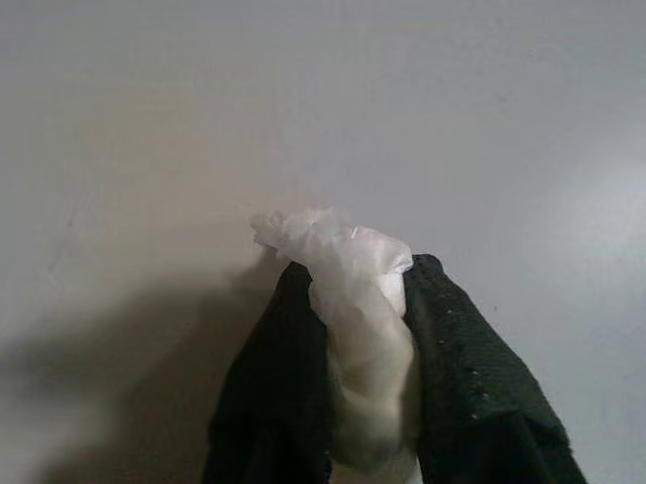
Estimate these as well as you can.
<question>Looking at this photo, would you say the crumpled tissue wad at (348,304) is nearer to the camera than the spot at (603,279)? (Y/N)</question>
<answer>Y</answer>
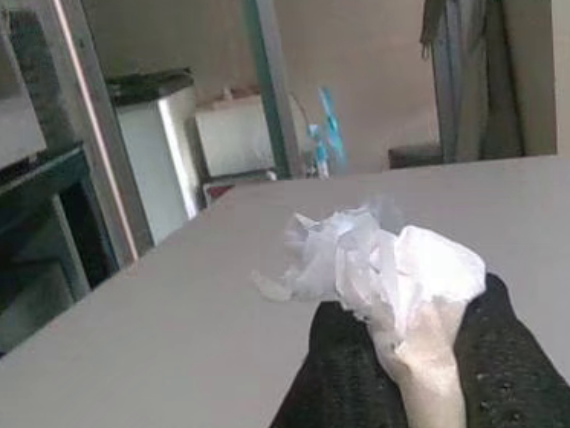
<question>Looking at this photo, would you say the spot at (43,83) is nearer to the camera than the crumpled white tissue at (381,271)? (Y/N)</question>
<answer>N</answer>
